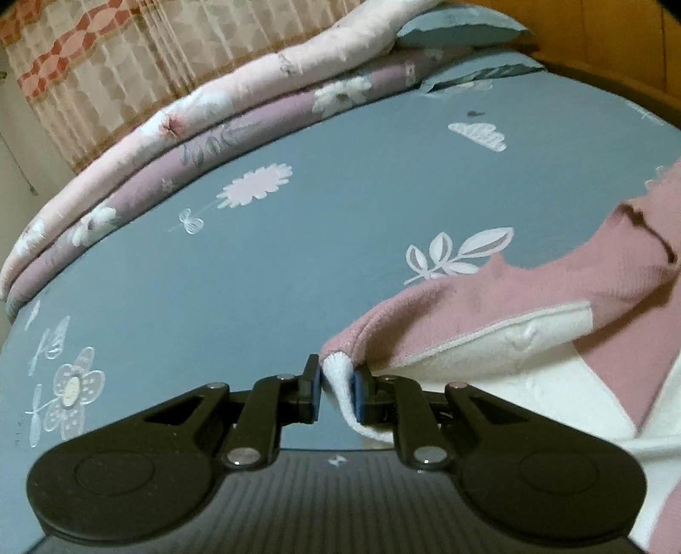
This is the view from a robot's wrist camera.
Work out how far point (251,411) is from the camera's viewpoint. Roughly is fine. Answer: 8 centimeters
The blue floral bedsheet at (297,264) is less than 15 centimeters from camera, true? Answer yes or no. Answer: No
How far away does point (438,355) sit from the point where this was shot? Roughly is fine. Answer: 15 centimeters
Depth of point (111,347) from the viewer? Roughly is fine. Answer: 35 centimeters
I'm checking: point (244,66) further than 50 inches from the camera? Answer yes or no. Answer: No
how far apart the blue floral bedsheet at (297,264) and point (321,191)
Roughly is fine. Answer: 15 centimeters
